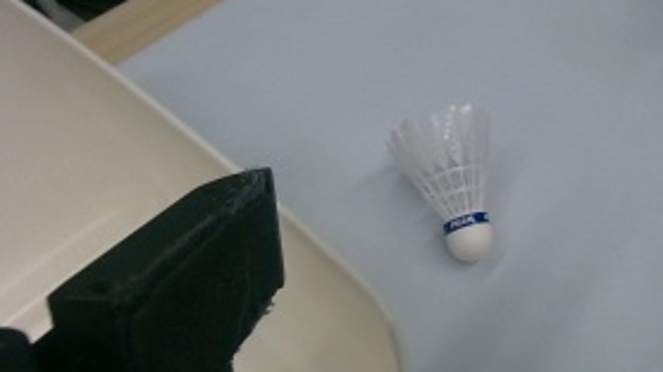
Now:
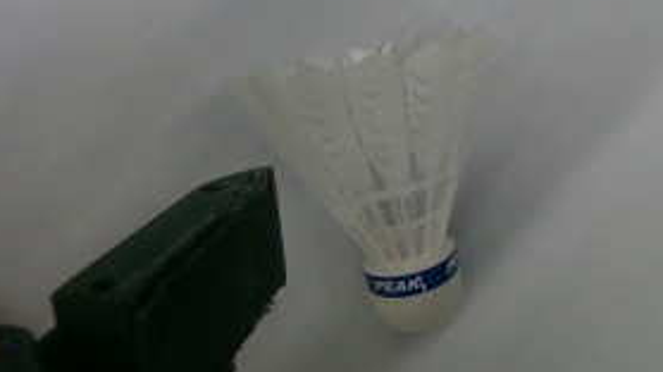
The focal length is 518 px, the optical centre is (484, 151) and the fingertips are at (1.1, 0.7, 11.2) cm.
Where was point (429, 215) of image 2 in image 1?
[469, 189]
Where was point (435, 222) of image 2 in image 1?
[472, 195]
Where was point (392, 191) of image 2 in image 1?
[443, 172]
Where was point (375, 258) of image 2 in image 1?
[444, 214]
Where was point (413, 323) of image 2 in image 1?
[465, 252]
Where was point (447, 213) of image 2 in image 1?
[482, 189]
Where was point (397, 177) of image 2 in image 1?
[443, 165]
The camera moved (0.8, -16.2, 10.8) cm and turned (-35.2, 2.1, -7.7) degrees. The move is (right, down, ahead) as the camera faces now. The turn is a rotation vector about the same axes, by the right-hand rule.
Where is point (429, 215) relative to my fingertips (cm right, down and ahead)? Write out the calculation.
Same point in image 1: (469, 189)
Lens distortion: small
Without the rotation = (469, 189) rotated by (35.2, -2.1, 7.7) degrees = (464, -164)
Parallax in y = -164 - 215 = -379 px
Pixels from centre = -164 - 151 = -315 px
Depth = (focal length × move down - pixels from centre × move ahead) / parallax = (518 × (-16.2) - (-315) × 10.8) / (-379) = (-8391.6 - (-3402)) / (-379) = -4989.6 / (-379) = 13.2 cm
Right of the camera = (x - centre x) × depth / focal length = (429 - 484) × 13.2 / 518 = -1.4 cm
Down from the camera = (y - centre y) × depth / focal length = (215 - 151) × 13.2 / 518 = 1.6 cm
From the fingertips = (right, down, depth) - fingertips = (-1.4, 1.6, 13.2) - (1.1, 0.7, 11.2) = (-2.5, 0.9, 2.0) cm
Between the fingers? no
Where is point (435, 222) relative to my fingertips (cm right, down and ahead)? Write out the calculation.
Same point in image 1: (472, 195)
Lens distortion: small
Without the rotation = (472, 195) rotated by (35.2, -2.1, 7.7) degrees = (467, -155)
Parallax in y = -155 - 222 = -377 px
Pixels from centre = -155 - 151 = -306 px
Depth = (focal length × move down - pixels from centre × move ahead) / parallax = (518 × (-16.2) - (-306) × 10.8) / (-377) = (-8391.6 - (-3304.8)) / (-377) = -5086.8 / (-377) = 13.5 cm
Right of the camera = (x - centre x) × depth / focal length = (435 - 484) × 13.5 / 518 = -1.3 cm
Down from the camera = (y - centre y) × depth / focal length = (222 - 151) × 13.5 / 518 = 1.9 cm
From the fingertips = (right, down, depth) - fingertips = (-1.3, 1.9, 13.5) - (1.1, 0.7, 11.2) = (-2.4, 1.2, 2.3) cm
Between the fingers? no
